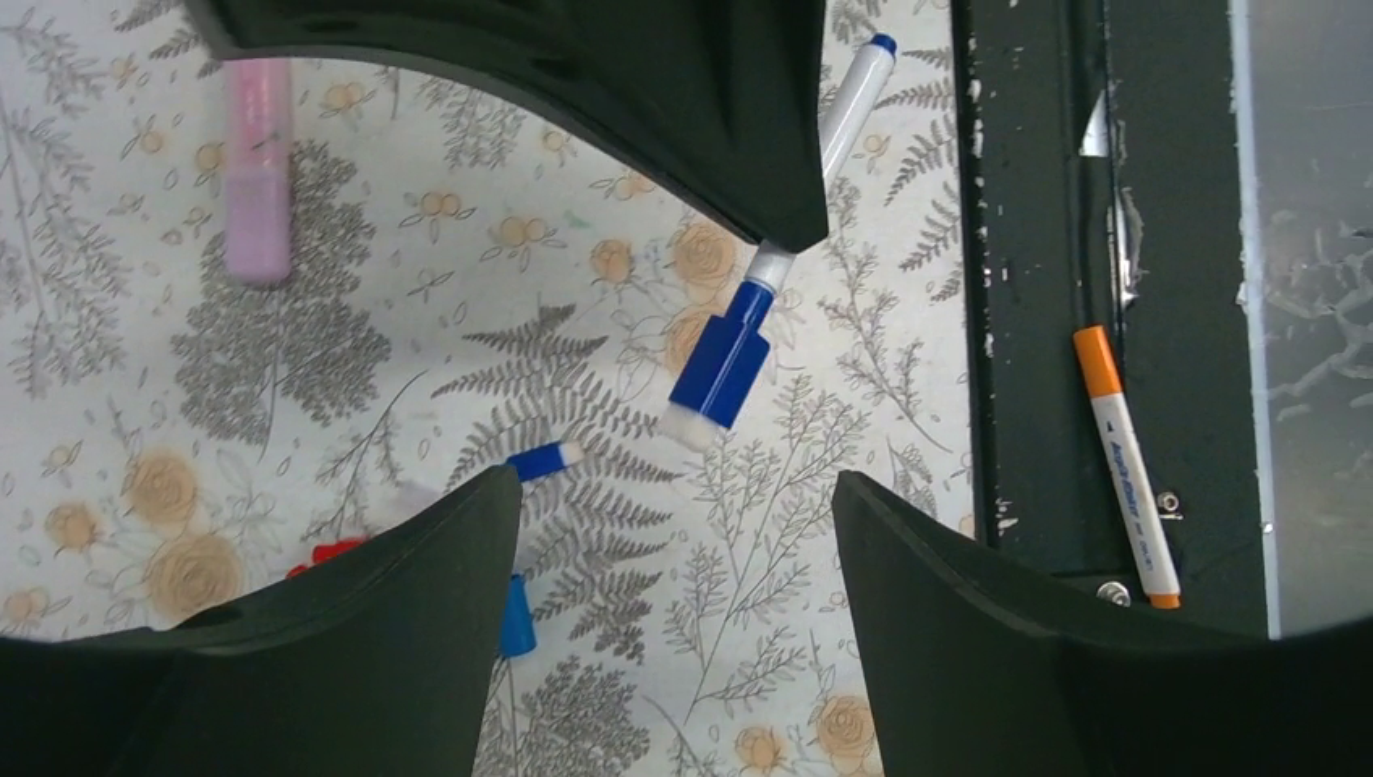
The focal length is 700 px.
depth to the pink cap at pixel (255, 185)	287 mm.
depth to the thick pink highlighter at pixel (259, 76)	290 mm.
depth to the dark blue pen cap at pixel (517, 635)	283 mm.
